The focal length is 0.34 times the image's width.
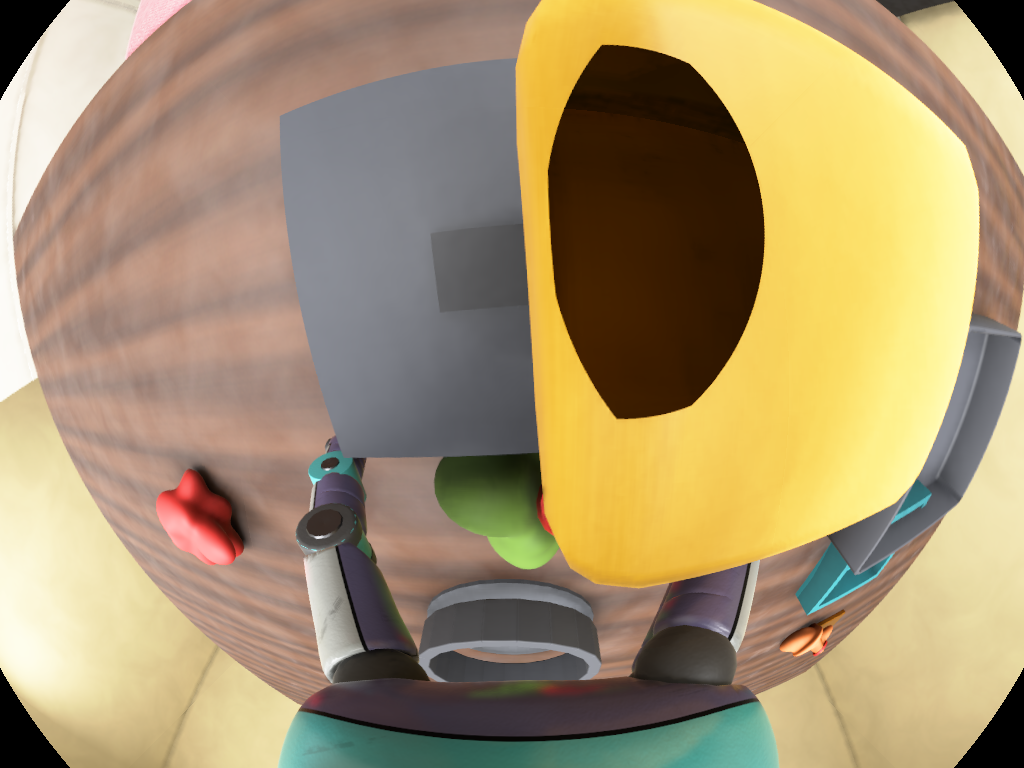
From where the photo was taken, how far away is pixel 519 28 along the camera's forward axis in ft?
0.256

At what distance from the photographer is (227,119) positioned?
0.085m

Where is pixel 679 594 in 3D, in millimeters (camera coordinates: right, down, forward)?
(27, 34, 46)

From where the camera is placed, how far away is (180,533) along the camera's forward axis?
133 millimetres

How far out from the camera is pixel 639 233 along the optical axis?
4.8cm

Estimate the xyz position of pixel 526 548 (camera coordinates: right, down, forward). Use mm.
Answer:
(5, 58, 115)

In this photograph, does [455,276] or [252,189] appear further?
[252,189]

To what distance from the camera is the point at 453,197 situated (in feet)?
0.204

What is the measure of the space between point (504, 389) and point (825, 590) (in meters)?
0.339

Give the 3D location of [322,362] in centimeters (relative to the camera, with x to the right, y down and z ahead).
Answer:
(-4.6, -0.5, 7.7)

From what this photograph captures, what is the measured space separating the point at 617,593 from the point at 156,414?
32.5 centimetres

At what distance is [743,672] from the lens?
1.059ft

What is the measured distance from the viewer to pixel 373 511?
164 millimetres

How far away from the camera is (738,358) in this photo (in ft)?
0.053

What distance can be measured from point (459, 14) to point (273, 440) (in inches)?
7.99

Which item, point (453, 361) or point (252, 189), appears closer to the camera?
point (453, 361)

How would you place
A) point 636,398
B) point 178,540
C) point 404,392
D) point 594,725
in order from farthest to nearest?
1. point 178,540
2. point 404,392
3. point 636,398
4. point 594,725

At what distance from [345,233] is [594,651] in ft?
0.736

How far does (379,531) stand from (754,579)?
17.6 cm

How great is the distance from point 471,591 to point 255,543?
6.29 inches

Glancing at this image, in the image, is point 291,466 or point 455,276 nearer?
point 455,276

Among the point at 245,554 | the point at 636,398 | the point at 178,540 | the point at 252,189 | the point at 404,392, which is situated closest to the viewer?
the point at 636,398

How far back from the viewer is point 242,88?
7.9 cm
